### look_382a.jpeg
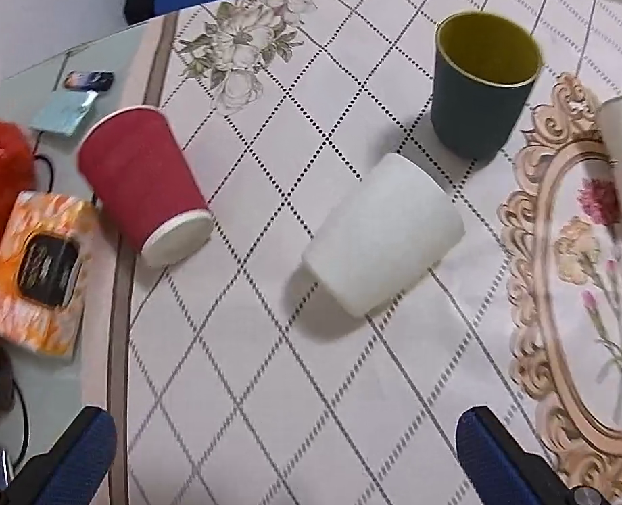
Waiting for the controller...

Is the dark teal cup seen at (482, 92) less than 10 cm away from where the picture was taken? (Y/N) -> N
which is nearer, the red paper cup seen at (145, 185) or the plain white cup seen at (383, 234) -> the plain white cup
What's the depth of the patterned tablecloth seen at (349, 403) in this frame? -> 27.7 cm
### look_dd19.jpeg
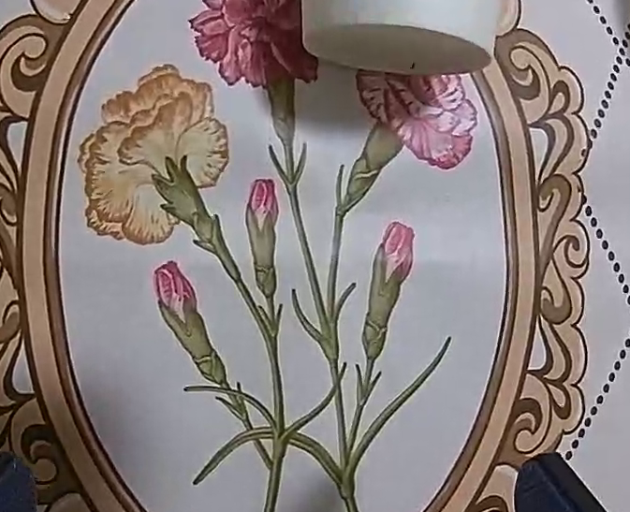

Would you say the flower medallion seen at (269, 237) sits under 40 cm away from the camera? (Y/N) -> Y
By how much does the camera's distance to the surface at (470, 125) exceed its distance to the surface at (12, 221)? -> 3.0 cm
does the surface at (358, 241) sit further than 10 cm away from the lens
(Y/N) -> Y
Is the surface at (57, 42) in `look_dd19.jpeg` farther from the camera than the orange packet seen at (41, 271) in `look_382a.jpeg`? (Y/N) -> N
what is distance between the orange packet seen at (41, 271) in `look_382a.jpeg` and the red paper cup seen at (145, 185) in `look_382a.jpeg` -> 12.1 cm
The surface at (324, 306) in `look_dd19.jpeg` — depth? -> 17.8 cm
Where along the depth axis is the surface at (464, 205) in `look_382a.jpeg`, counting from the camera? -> 30.4 cm
